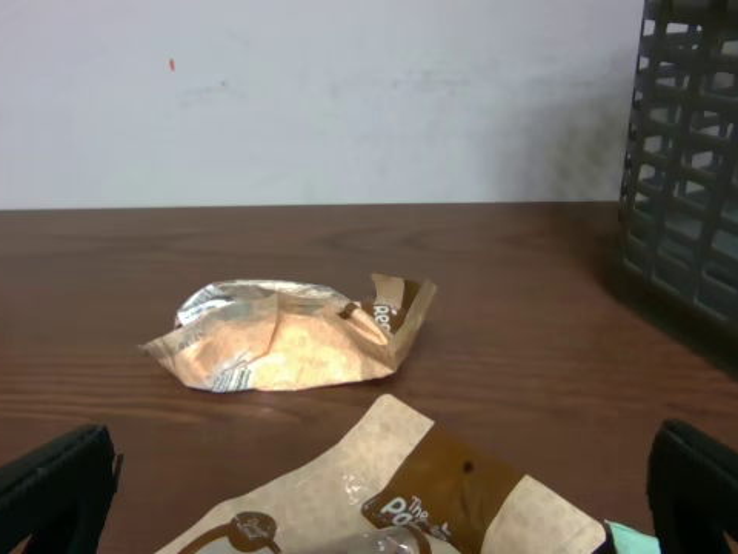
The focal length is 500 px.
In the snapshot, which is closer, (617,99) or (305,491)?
(305,491)

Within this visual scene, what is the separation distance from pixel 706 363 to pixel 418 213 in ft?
1.071

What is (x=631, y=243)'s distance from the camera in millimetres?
404

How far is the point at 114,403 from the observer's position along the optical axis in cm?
32.8

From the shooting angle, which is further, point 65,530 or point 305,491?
point 305,491

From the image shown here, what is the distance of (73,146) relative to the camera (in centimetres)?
57.4

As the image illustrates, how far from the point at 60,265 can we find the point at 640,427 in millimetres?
520

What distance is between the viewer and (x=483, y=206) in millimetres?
611

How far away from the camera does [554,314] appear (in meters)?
0.421

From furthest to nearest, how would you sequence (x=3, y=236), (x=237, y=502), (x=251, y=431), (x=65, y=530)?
(x=3, y=236) → (x=251, y=431) → (x=237, y=502) → (x=65, y=530)

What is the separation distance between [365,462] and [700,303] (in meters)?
0.265

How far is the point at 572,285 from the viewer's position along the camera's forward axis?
0.459m

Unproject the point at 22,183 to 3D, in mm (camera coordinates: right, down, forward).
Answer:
(-427, -115, 594)

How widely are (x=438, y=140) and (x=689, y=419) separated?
380 mm

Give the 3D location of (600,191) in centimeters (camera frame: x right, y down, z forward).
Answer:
(28.2, -10.4, 61.9)

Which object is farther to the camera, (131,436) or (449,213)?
(449,213)

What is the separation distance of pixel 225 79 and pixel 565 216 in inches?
16.35

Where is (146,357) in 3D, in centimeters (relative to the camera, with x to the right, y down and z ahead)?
(-16.7, 6.1, 36.9)

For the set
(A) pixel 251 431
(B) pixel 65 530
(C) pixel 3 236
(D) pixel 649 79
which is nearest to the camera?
(B) pixel 65 530

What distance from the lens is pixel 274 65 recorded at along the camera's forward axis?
53.6 centimetres

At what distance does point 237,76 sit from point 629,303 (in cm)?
45.3

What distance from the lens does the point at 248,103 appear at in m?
0.555

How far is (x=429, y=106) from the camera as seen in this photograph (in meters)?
0.563
